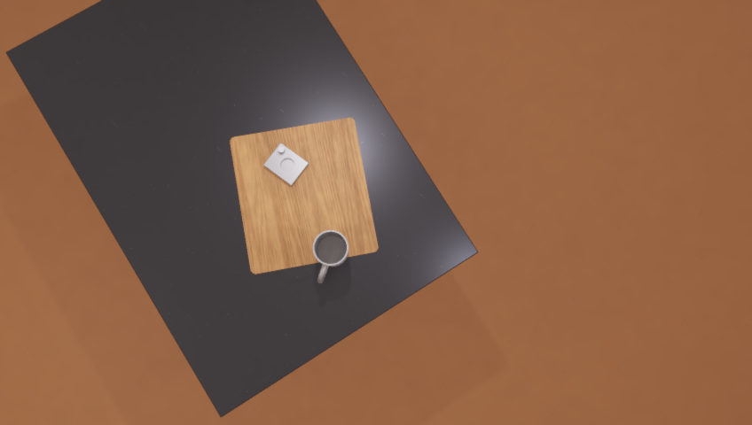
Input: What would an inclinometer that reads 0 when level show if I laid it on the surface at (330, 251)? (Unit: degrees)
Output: 0
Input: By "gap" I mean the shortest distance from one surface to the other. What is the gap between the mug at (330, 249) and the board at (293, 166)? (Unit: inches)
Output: 4.9
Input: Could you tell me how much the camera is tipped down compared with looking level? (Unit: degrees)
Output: 83
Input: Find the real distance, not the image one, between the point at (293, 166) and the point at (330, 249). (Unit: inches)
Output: 7.4
